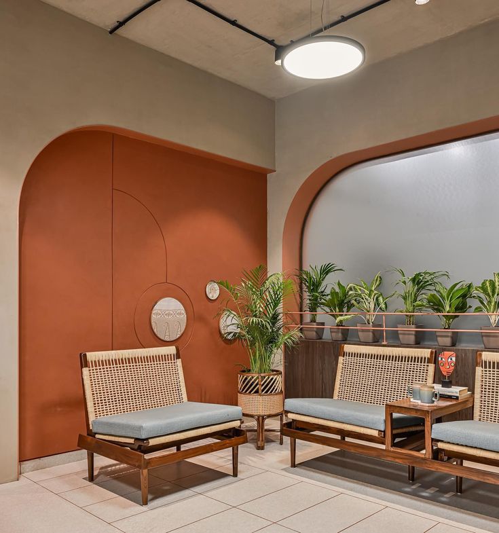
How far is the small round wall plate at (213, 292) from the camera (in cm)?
544.9
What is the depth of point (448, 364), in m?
3.820
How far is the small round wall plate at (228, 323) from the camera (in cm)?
554.3
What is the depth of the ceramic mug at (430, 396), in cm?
348.0
